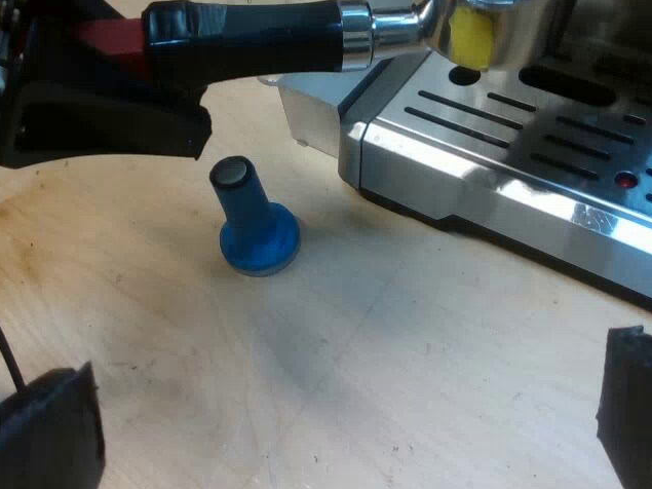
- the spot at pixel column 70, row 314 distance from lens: 0.396 m
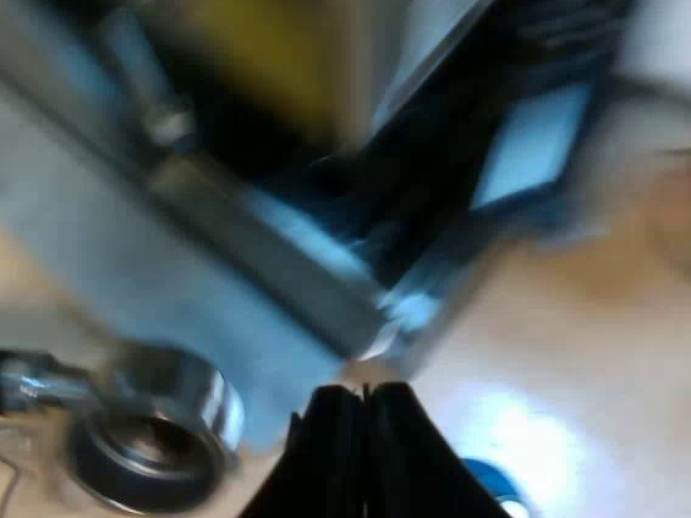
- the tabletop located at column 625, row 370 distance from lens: 0.352 m
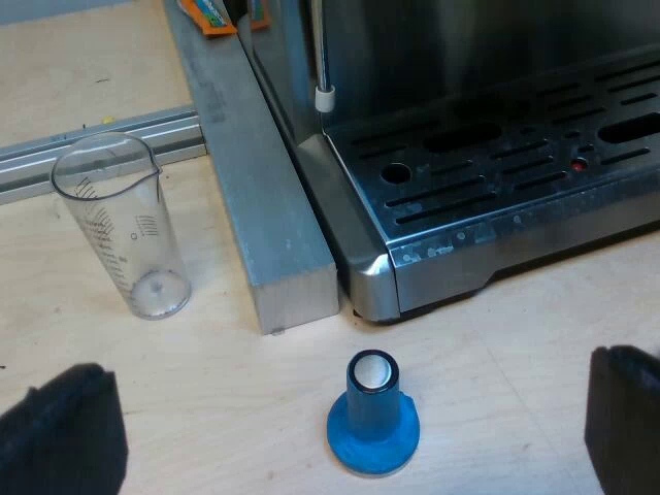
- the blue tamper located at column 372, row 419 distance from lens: 0.309 m
